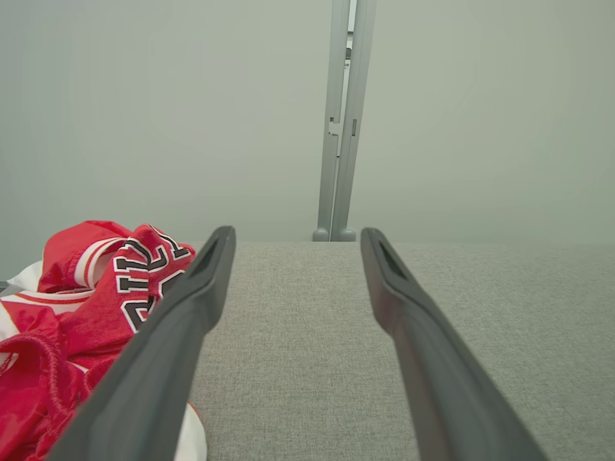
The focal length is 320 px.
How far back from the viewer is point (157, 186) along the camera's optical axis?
26.93 inches

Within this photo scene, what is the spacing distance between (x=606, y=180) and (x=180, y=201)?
1.029m

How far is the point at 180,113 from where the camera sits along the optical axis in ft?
2.036

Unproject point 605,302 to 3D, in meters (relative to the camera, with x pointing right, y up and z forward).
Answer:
(0.333, -0.081, 0.360)

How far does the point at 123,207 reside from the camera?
698 mm

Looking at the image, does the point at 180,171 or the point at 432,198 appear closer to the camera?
the point at 180,171

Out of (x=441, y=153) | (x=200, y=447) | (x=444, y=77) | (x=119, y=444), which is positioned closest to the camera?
(x=119, y=444)

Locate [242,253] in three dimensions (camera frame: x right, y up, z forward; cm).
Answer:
(-8.7, -3.0, 41.4)

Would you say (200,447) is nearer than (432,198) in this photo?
Yes

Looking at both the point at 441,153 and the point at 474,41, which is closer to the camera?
the point at 474,41

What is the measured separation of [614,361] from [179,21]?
0.766m

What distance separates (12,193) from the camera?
2.151 ft

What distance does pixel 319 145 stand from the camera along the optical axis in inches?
26.76

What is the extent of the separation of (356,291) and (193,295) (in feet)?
0.950

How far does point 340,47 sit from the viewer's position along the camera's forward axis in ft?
1.963

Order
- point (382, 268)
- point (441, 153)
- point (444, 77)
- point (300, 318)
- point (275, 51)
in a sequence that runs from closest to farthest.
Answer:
point (382, 268) → point (300, 318) → point (275, 51) → point (444, 77) → point (441, 153)

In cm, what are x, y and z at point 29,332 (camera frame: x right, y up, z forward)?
(-19.0, -7.1, 19.9)

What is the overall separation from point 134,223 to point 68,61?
1.168 feet

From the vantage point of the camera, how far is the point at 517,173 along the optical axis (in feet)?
2.455

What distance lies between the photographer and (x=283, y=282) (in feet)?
1.164

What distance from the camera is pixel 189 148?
655mm

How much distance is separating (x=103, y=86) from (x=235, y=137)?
0.910 feet

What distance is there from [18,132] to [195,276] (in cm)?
81.0
